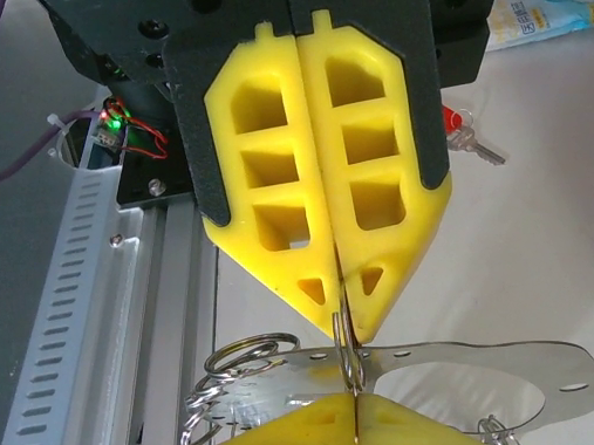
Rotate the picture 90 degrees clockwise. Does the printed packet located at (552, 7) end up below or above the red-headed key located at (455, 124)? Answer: Below.
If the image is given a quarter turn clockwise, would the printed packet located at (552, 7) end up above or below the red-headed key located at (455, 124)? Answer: Below.
